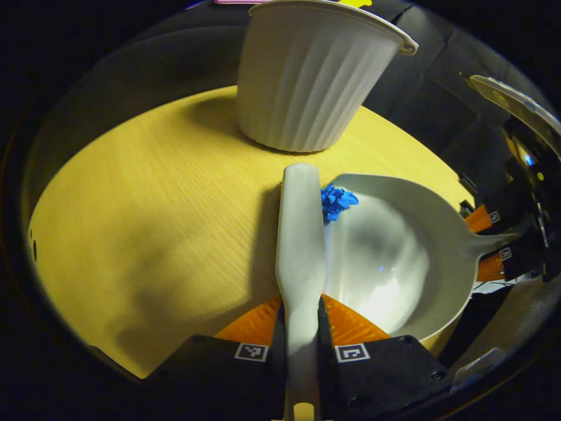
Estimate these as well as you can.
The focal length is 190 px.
the depth at the surface at (198, 111) in cm?
=> About 26.6 centimetres
Say the depth of the surface at (286, 332). (Unit: cm)
=> About 8.4 centimetres
Tell me the distance between the camera and the surface at (146, 252). (Unit: cm)
=> About 14.3 centimetres
By how much does the camera's distance to the surface at (266, 185) exceed its distance to the surface at (278, 308) in cm?
=> About 9.3 centimetres
Estimate the camera's range to the surface at (254, 334). (Unit: cm)
=> About 7.9 centimetres
What's the distance from my viewpoint to the surface at (379, 332) in cm?
=> About 7.0 centimetres
need distance the surface at (266, 185) to the surface at (146, 252)
(Unit: cm)
=> About 14.8 centimetres
